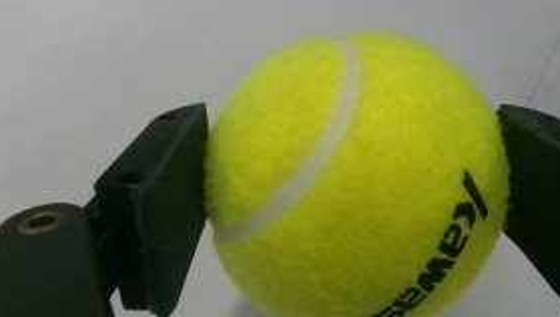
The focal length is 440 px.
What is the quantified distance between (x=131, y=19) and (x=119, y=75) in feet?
0.109

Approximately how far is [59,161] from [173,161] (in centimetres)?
11.5

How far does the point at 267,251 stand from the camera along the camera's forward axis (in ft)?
0.279

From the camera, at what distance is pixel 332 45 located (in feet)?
0.296

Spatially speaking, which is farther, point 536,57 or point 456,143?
point 536,57

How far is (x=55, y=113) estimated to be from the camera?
0.627 feet

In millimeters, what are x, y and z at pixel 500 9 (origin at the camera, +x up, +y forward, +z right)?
(82, 228, 120)

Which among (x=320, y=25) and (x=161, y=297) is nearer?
(x=161, y=297)

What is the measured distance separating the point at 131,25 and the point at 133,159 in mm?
149

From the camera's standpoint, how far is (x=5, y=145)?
0.602ft

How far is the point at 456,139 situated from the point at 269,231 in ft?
0.132

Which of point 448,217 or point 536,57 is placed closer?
point 448,217

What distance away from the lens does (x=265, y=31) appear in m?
0.216

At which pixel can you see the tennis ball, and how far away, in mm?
(358, 181), 77 mm

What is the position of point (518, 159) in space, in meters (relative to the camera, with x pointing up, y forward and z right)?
(0.000, 0.093, 0.054)

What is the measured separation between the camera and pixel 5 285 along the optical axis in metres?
0.063

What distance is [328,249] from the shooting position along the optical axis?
0.080m

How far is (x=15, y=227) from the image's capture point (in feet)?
0.249
